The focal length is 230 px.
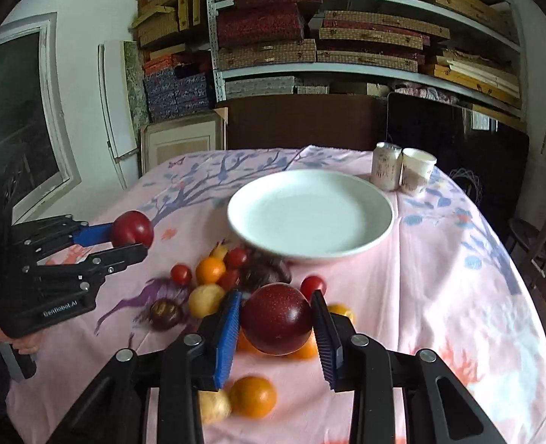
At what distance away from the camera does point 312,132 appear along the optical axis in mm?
1167

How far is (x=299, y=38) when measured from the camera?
90.2cm

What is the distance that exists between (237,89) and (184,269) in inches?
49.06

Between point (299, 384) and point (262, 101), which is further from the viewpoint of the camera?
point (262, 101)

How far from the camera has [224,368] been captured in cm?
6.5

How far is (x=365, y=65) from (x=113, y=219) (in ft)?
4.111

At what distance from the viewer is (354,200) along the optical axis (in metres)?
0.401

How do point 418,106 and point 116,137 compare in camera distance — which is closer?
point 418,106

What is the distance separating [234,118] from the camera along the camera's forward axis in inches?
48.63

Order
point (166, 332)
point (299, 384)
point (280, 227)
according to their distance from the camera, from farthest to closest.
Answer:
point (280, 227), point (166, 332), point (299, 384)

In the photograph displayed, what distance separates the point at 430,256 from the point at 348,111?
1.018 m

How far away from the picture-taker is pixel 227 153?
686 mm

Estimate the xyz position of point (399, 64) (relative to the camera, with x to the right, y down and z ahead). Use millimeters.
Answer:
(636, -822, 859)

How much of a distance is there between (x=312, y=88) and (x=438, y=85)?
2.328 feet

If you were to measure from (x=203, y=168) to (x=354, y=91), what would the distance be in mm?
972

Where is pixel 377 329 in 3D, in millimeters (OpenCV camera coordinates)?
(107, 108, 202)

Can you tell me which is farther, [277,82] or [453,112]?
[277,82]

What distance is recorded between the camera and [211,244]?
341 mm

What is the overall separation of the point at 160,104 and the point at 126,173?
1.760ft

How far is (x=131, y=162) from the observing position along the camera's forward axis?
4.535 feet

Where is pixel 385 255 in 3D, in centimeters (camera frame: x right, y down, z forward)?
(15.4, 4.4, 29.2)

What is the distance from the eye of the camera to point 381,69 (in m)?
0.920

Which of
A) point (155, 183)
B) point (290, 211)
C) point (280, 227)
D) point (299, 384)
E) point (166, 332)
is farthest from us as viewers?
point (155, 183)
